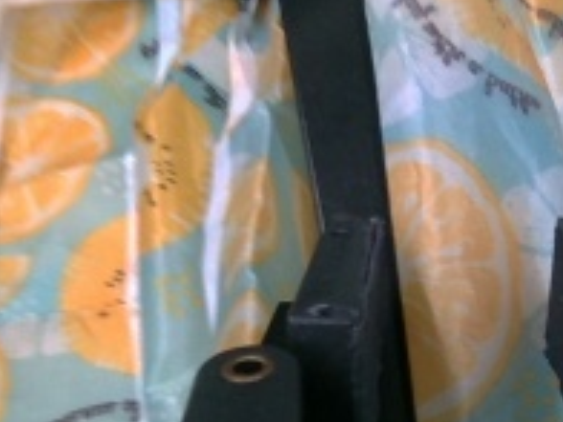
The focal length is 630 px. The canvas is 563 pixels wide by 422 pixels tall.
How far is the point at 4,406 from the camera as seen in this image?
177 millimetres

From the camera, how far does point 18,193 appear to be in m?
0.200

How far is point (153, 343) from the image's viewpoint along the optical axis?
0.172 m

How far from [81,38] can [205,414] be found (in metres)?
0.176

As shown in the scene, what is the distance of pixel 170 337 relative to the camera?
0.170 meters

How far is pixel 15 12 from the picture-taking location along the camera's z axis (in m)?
0.215

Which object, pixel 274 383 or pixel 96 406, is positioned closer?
pixel 274 383

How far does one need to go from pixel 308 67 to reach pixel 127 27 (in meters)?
0.093

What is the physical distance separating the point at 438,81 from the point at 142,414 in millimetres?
110

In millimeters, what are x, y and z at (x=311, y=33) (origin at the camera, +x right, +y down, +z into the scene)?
(7, -41, 146)

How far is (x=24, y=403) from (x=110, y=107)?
0.088 m

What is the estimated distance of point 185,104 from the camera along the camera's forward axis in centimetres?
19.1

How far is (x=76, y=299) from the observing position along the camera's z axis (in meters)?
0.185

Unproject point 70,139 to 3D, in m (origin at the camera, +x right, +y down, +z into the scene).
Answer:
(-0.062, -0.022, 0.205)

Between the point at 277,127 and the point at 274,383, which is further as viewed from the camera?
the point at 277,127

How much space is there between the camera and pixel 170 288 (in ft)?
0.574
